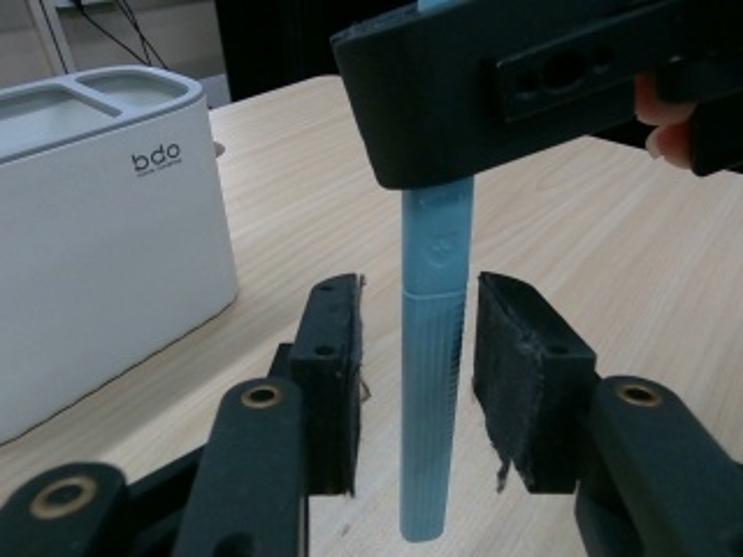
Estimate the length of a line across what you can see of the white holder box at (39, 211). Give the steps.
True size ≈ 13.6 cm
Opposite edges: (16, 90), (75, 400)
Size in pixels = √((75 - 16)² + (400 - 90)²) = 316 px
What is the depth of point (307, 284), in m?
0.286
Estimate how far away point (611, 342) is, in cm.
24.9
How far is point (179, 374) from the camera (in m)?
0.232
